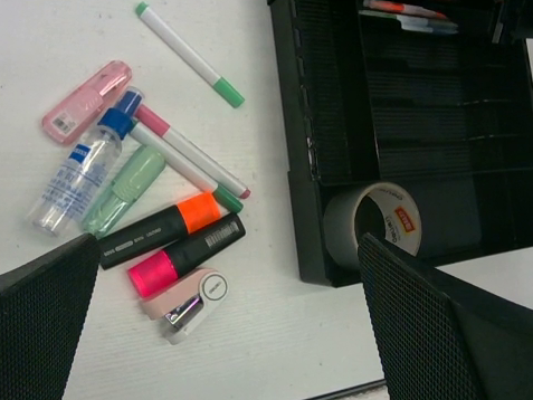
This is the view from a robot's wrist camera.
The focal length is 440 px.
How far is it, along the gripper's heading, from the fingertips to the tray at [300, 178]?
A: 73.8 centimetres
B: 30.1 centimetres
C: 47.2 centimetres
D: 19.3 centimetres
D
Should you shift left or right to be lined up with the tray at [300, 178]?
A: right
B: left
A
